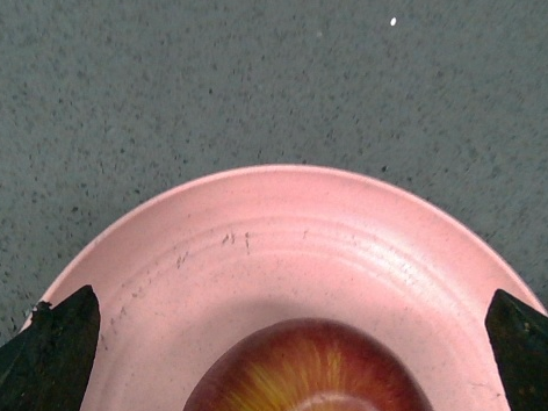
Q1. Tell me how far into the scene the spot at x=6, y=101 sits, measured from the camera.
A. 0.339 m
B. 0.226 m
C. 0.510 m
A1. B.

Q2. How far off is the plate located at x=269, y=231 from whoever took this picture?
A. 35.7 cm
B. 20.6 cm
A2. B.

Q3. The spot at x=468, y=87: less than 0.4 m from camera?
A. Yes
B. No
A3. A.

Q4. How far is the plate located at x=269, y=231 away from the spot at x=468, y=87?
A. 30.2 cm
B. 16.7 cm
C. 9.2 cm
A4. B.

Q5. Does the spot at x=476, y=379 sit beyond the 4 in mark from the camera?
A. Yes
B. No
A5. A.

